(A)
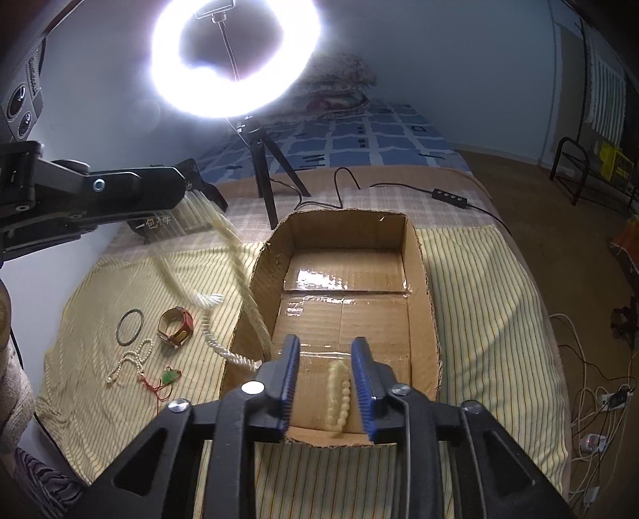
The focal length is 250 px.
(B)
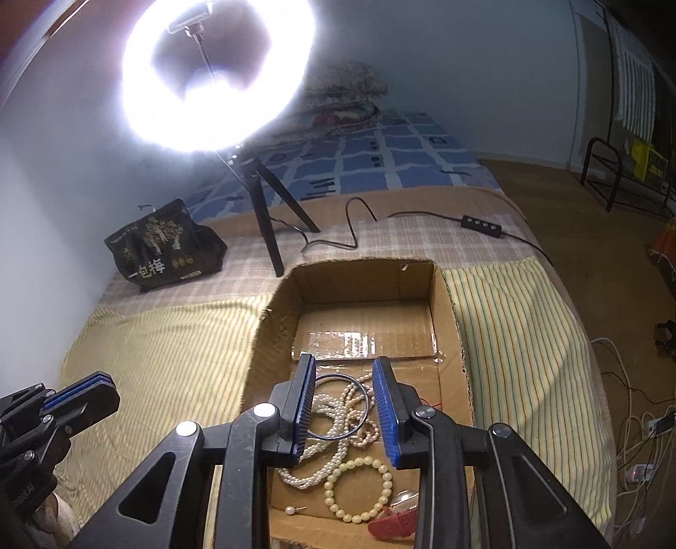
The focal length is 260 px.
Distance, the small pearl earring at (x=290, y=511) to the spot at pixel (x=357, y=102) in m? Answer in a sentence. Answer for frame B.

The distance of the small pearl earring at (x=290, y=511) from the spot at pixel (x=357, y=102) is about 1.133 metres.

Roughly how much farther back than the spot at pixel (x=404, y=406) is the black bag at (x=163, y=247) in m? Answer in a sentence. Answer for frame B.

The range offset of the black bag at (x=163, y=247) beyond the spot at pixel (x=404, y=406) is 0.299 metres.

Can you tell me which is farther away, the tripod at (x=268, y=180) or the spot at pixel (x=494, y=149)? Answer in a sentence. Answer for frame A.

Of the two, the tripod at (x=268, y=180) and the spot at pixel (x=494, y=149), the farther is the spot at pixel (x=494, y=149).

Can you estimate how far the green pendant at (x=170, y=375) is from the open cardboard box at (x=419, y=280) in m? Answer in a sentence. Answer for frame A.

From the open cardboard box at (x=419, y=280) to the green pendant at (x=170, y=375) it is 0.318 metres.

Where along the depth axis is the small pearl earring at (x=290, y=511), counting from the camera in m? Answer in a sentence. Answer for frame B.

Relative to the camera, the small pearl earring at (x=290, y=511) sits at a depth of 0.164 metres.

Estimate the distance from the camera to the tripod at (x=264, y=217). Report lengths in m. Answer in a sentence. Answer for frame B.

Along the camera's viewing axis, the tripod at (x=264, y=217) is 0.356 metres out.

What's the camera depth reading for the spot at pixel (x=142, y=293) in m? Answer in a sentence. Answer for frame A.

The estimated depth of the spot at pixel (x=142, y=293) from the camera is 0.361 metres.

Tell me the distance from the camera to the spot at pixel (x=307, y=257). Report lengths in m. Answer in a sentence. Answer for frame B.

Seen from the camera, the spot at pixel (x=307, y=257) lies at a depth of 0.399 metres.

